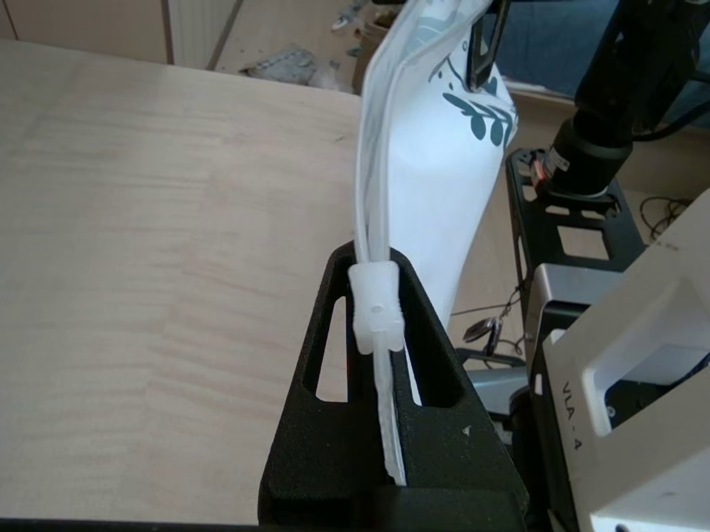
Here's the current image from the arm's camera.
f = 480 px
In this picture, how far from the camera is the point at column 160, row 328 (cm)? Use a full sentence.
In camera coordinates, the point at column 160, row 328 has a depth of 25cm.
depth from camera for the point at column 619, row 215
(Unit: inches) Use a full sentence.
Seen from the camera, the point at column 619, row 215 lies at a depth of 25in.
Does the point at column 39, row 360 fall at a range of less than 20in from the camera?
Yes
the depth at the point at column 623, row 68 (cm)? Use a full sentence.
The distance between the lens and the point at column 623, row 68 is 51cm.
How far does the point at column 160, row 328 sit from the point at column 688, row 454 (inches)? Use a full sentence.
The distance separating the point at column 688, row 454 and the point at column 160, row 328 is roughly 13in.
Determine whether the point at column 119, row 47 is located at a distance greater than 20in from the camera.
No
